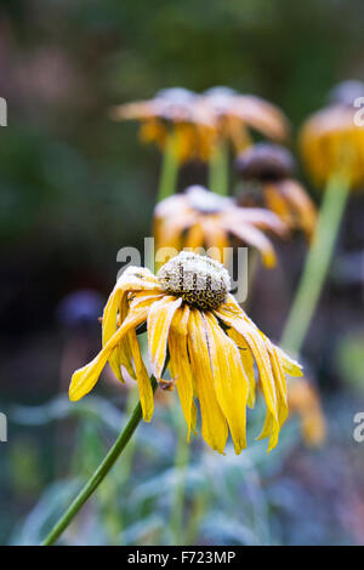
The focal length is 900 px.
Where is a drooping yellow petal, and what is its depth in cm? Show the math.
Location: (205, 385)
Edges: (191, 309), (221, 452)
Size in the image = √((221 - 191)² + (452 - 309)²) = 146 px
Actual size ≈ 3.9 cm
Distance = focal length × actual size / size in the image = 900 × 3.9 / 146 = 24.0 cm
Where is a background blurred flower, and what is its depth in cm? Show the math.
Location: (214, 223)
Edges: (154, 215), (285, 233)
Size in the image = √((285 - 154)² + (233 - 215)²) = 132 px
Actual size ≈ 5.1 cm
Distance = focal length × actual size / size in the image = 900 × 5.1 / 132 = 34.8 cm
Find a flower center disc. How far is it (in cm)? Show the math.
Location: (195, 280)
Edges: (161, 267), (227, 292)
Size in the image = √((227 - 161)² + (292 - 267)²) = 71 px
Actual size ≈ 2.0 cm
Distance = focal length × actual size / size in the image = 900 × 2.0 / 71 = 25.4 cm
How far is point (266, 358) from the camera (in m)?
0.243
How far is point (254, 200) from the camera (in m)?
0.405
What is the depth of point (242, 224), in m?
0.348
